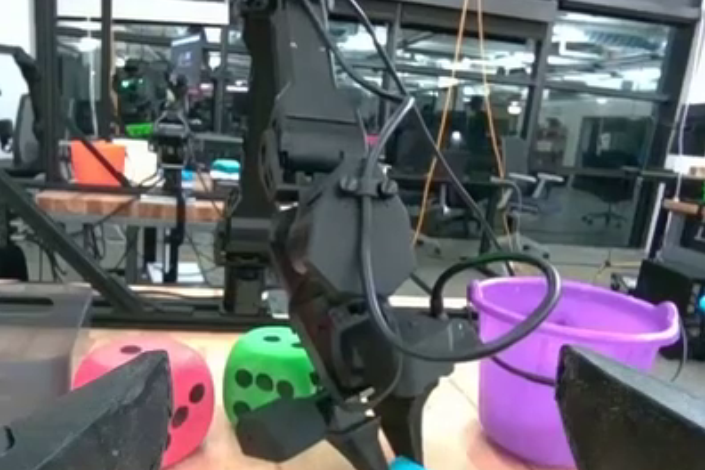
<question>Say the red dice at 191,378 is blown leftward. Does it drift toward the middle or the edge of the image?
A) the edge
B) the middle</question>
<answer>A)</answer>
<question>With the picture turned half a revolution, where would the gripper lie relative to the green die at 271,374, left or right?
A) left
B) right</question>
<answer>A)</answer>
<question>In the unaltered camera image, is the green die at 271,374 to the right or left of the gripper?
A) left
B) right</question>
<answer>A)</answer>
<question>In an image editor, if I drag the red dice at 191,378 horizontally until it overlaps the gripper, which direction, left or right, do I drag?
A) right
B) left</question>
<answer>A)</answer>
